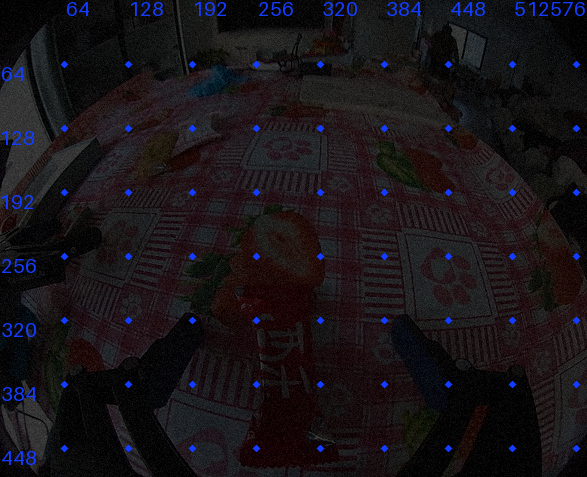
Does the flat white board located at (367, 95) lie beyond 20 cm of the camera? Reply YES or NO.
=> YES
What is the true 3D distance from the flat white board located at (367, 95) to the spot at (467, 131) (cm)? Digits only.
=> 17.2
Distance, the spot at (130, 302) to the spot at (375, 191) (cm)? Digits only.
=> 19.6
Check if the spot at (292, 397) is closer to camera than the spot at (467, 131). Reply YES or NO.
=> YES
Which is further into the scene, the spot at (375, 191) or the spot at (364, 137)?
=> spot at (364, 137)
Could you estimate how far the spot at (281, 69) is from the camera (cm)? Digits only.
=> 40.2
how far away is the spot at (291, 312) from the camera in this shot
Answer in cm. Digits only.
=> 10.0
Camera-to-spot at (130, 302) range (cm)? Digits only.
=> 11.5
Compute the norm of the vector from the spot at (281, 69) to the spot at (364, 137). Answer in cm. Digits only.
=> 36.5
